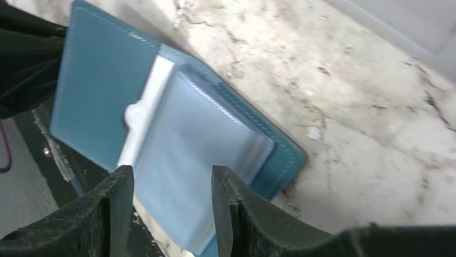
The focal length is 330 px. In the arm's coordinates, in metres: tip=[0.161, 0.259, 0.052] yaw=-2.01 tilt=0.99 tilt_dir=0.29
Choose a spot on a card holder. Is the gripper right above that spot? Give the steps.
Card holder: at (133, 84)
Spot straight below the gripper: (210, 159)
Offset right in the image: about -0.055 m
Offset up in the image: about 0.036 m
Image right, in the arm's axes = (cos(yaw), sin(yaw)) = (cos(-2.01), sin(-2.01)) = (-0.425, -0.905)
Image up, in the arm's axes = (-sin(yaw), cos(yaw)) = (0.905, -0.425)
Move = offset right * image right + offset up * image up = -0.055 * (-0.425, -0.905) + 0.036 * (0.905, -0.425) = (0.056, 0.034) m
Goal = tip + move = (0.161, 0.259) + (0.056, 0.034) = (0.217, 0.293) m
Length of the move = sqrt(0.056^2 + 0.034^2) = 0.066 m
Lined up (within 0.02 m)? 0.066 >= 0.02, so no
